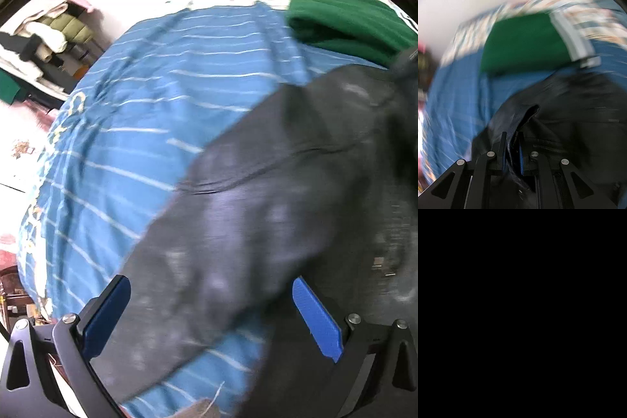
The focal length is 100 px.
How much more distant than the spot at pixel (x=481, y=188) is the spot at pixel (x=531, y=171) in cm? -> 2.2 cm
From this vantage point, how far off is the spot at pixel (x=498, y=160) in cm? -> 6.7 cm
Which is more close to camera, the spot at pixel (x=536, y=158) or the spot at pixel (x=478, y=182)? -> the spot at pixel (x=478, y=182)
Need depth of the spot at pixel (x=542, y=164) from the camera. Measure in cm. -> 6.1 cm
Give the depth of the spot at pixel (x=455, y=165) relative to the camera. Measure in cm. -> 5.2 cm
